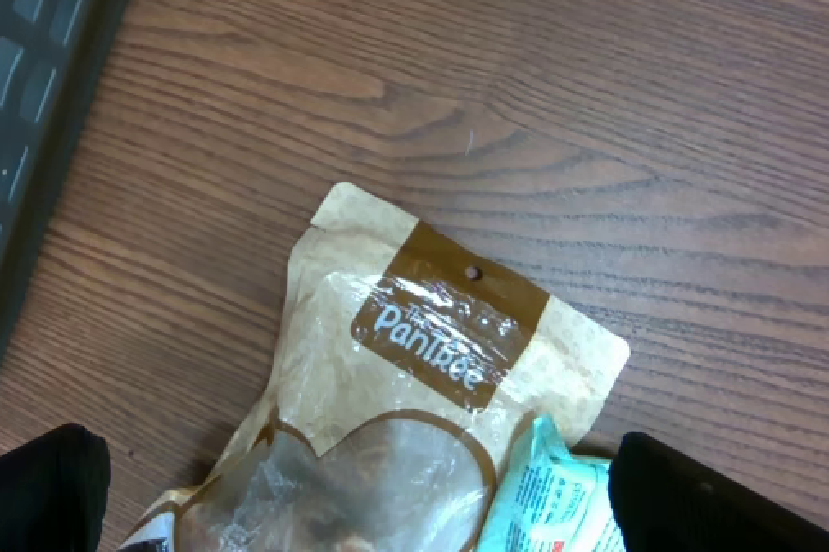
Cutting away the image from the bottom up, is the brown Panitee snack pouch near (434,351) gone before the teal packet near (551,523)? Return JSON. Answer: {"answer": "no"}
When handing tools across in bottom-to-top image order, which of the teal packet near (551,523) or the brown Panitee snack pouch near (434,351) passes over last? Return JSON. Answer: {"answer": "the brown Panitee snack pouch"}
